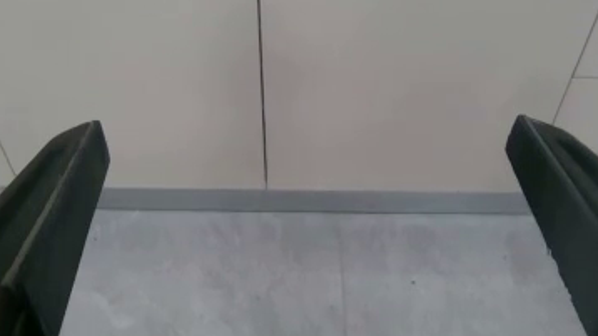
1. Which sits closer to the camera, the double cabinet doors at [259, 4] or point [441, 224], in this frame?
the double cabinet doors at [259, 4]
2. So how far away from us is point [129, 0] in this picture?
about 658 millimeters
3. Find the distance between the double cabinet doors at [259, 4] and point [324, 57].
about 116 millimeters
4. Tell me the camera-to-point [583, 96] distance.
about 788 millimeters
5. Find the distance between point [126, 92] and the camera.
about 758 millimeters
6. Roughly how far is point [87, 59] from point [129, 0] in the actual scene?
about 113 millimeters
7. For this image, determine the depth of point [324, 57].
about 728 millimeters
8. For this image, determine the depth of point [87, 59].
about 717 millimeters
